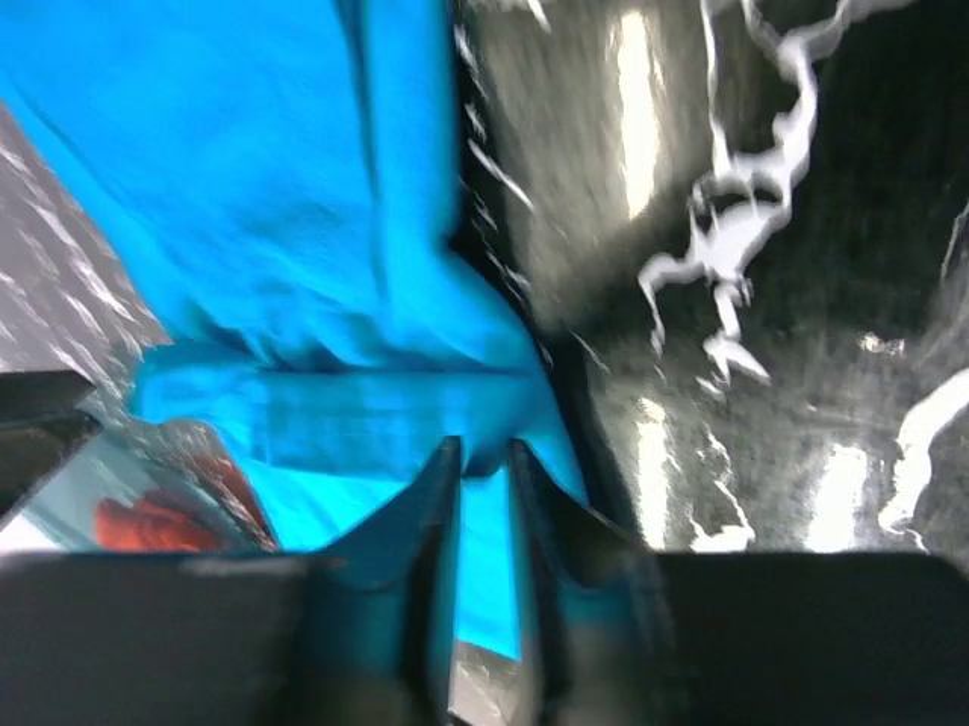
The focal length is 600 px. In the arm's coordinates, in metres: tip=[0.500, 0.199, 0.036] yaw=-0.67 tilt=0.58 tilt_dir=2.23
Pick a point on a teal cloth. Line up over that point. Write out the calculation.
Teal cloth: at (258, 150)
Going straight down, the gripper lands at: (496, 431)
Error right in the picture ≈ -0.075 m
Error up in the picture ≈ 0.055 m
Picture right, in the arm's axes = (cos(yaw), sin(yaw)) = (cos(-0.67), sin(-0.67)) = (0.784, -0.621)
Picture up, in the arm's axes = (-sin(yaw), cos(yaw)) = (0.621, 0.784)
Move = error right · picture right + error up · picture up = -0.075 · (0.784, -0.621) + 0.055 · (0.621, 0.784) = (-0.025, 0.090) m
Target = tip + move = (0.500, 0.199) + (-0.025, 0.090) = (0.475, 0.289) m
Distance to move = √((-0.025)² + 0.090²) = 0.093 m
Lined up before moving (within 0.02 m)? 0.093 ≥ 0.02, so no
